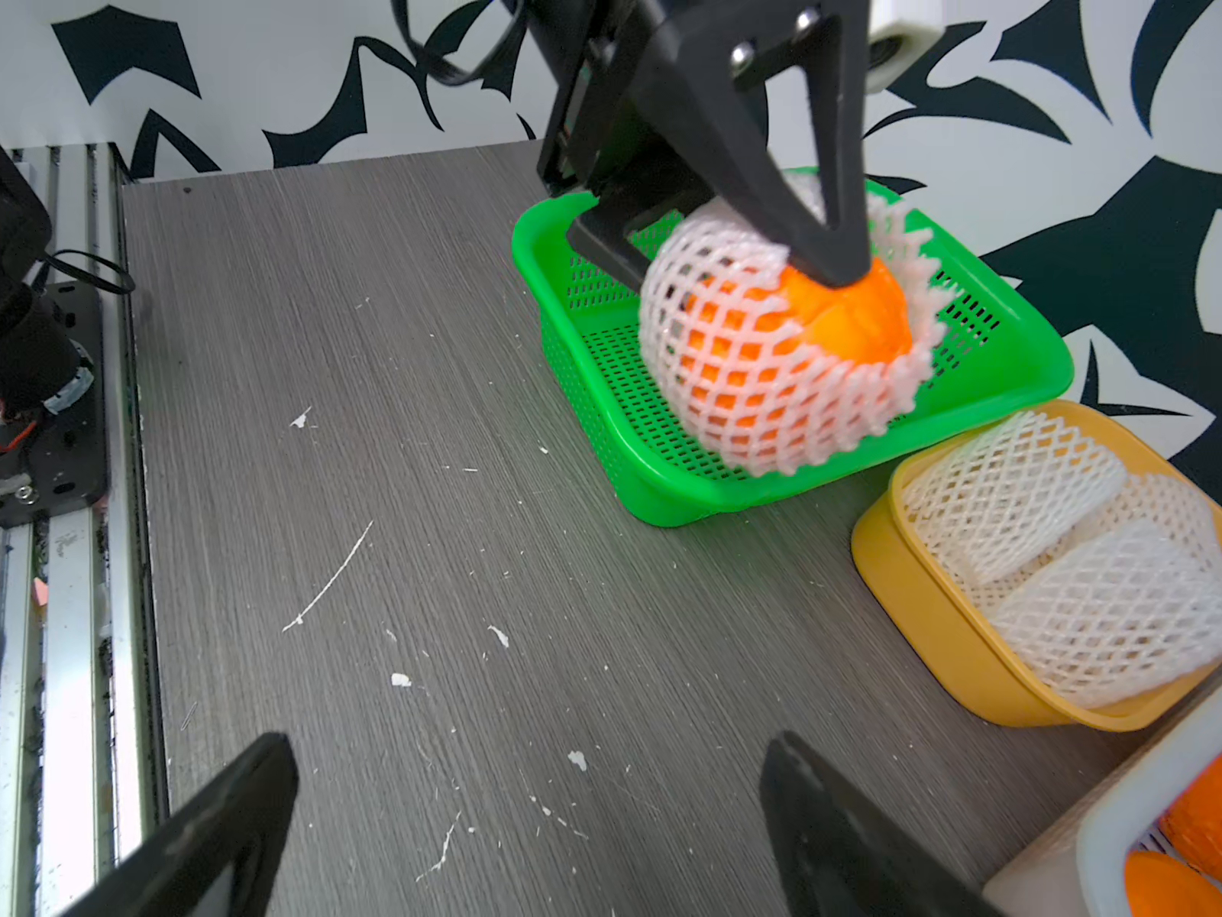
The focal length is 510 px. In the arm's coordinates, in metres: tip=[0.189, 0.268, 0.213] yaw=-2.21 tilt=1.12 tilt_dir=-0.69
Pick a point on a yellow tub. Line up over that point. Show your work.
Yellow tub: at (948, 632)
Spot straight below the gripper: (491, 838)
Offset right in the image: about 0.260 m
Offset up in the image: about 0.095 m
Image right, in the arm's axes = (cos(yaw), sin(yaw)) = (cos(-2.21), sin(-2.21)) = (-0.597, -0.803)
Image up, in the arm's axes = (-sin(yaw), cos(yaw)) = (0.803, -0.597)
Move = offset right * image right + offset up * image up = 0.260 * (-0.597, -0.803) + 0.095 * (0.803, -0.597) = (-0.079, -0.265) m
Target = tip + move = (0.189, 0.268) + (-0.079, -0.265) = (0.110, 0.003) m
Length of the move = sqrt((-0.079)^2 + (-0.265)^2) = 0.277 m
Lined up before the move (within 0.02 m)? 0.277 >= 0.02, so no
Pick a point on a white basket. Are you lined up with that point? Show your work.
White basket: at (1121, 819)
Spot straight below the gripper: (491, 838)
Offset right in the image: about 0.233 m
Offset up in the image: about 0.004 m
Image right, in the arm's axes = (cos(yaw), sin(yaw)) = (cos(-2.21), sin(-2.21)) = (-0.597, -0.803)
Image up, in the arm's axes = (-sin(yaw), cos(yaw)) = (0.803, -0.597)
Move = offset right * image right + offset up * image up = 0.233 * (-0.597, -0.803) + 0.004 * (0.803, -0.597) = (-0.136, -0.189) m
Target = tip + move = (0.189, 0.268) + (-0.136, -0.189) = (0.053, 0.079) m
Length of the move = sqrt((-0.136)^2 + (-0.189)^2) = 0.233 m
Lined up (within 0.02 m)? 0.233 >= 0.02, so no
